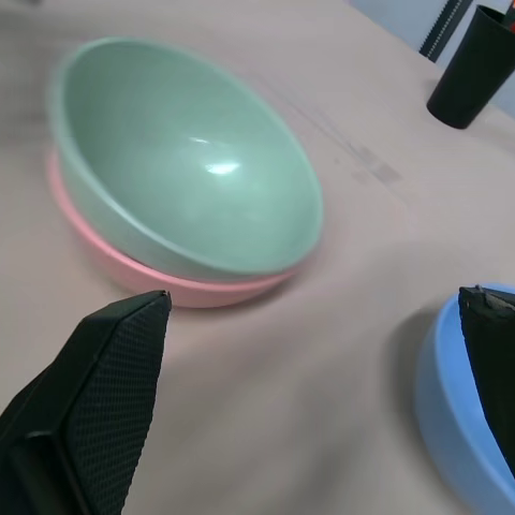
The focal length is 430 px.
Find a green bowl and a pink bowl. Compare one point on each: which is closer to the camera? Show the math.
Green bowl: pixel (188, 174), depth ≈ 26.4 cm
Pink bowl: pixel (137, 278), depth ≈ 18.1 cm
Comparison: 18.1 < 26.4
Answer: pink bowl
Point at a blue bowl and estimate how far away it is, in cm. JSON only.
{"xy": [461, 445], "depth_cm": 16.7}
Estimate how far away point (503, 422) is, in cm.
8.0
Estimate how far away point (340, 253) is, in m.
0.29
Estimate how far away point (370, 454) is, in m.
0.20
